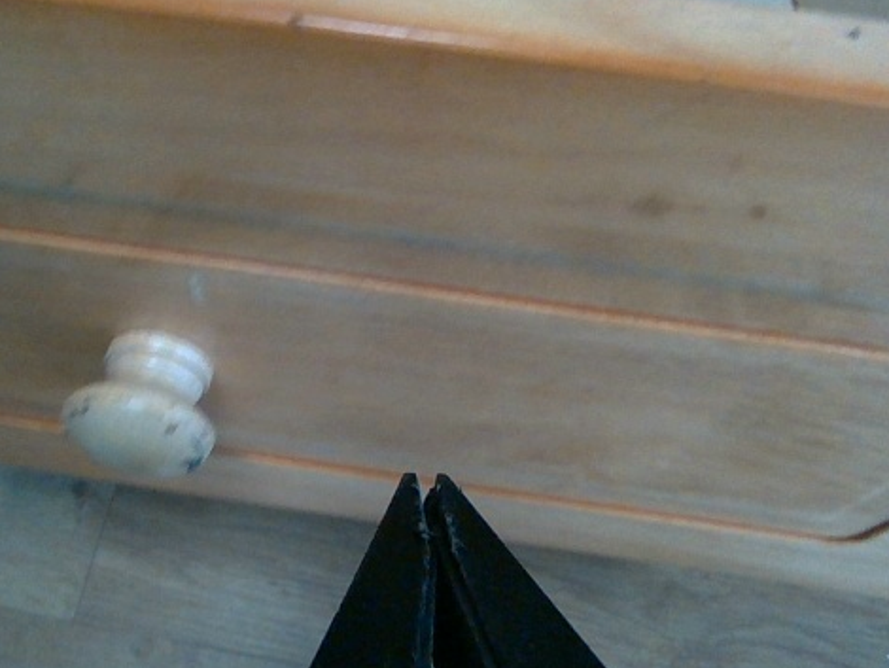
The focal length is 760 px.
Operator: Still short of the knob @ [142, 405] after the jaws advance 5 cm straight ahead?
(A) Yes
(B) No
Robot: B
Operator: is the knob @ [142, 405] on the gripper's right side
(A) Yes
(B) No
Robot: B
